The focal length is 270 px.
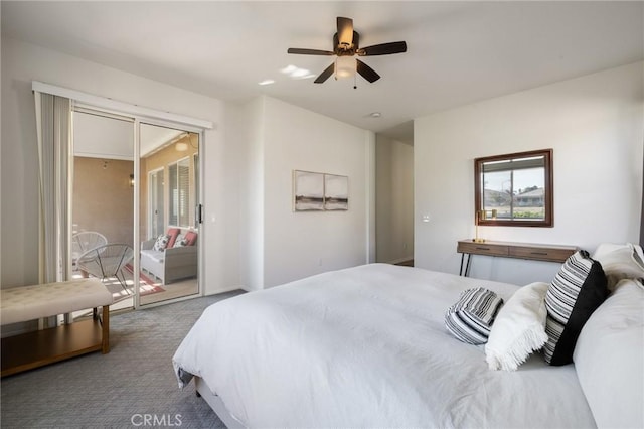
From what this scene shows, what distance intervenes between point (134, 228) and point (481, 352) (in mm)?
3683

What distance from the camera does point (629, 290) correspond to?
102cm

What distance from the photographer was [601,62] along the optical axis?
9.60ft

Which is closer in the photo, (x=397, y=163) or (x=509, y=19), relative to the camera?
(x=509, y=19)

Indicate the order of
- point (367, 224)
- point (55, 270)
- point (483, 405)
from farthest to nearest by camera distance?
1. point (367, 224)
2. point (55, 270)
3. point (483, 405)

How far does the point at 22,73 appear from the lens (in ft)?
8.55

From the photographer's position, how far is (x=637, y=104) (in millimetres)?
2934

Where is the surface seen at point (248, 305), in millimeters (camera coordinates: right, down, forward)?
(-410, 505, 1521)

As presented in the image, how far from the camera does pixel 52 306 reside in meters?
2.04

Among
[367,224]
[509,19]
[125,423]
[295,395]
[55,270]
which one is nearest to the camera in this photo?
[295,395]

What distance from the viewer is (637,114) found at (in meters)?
2.92

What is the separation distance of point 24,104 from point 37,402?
8.61 feet

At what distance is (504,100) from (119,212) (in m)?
5.19

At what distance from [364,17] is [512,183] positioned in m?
2.90

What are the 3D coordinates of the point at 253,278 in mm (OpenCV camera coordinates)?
(-995, 922, 3957)

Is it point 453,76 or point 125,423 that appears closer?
point 125,423

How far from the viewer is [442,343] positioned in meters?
1.13

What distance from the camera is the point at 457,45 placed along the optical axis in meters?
2.61

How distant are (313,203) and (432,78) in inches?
92.7

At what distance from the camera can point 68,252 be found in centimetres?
278

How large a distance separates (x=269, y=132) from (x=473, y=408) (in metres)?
3.70

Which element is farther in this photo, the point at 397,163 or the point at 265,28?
the point at 397,163

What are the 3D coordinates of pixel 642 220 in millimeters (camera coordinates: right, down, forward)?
(3252, 56, 2781)
